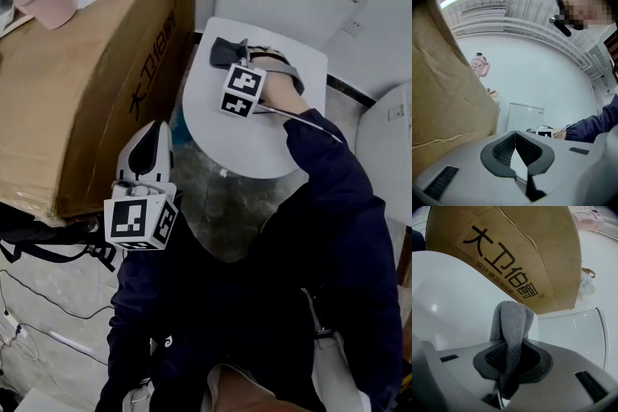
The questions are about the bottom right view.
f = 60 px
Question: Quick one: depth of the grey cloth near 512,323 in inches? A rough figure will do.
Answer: 4

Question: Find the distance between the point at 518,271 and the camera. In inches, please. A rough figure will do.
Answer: 7

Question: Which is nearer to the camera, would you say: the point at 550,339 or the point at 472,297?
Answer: point at 472,297

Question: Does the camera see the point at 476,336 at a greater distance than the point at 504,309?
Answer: no

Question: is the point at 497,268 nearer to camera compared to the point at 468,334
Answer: no

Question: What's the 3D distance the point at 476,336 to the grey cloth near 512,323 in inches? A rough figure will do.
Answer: 2

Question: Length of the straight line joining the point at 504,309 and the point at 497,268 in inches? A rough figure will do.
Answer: 6

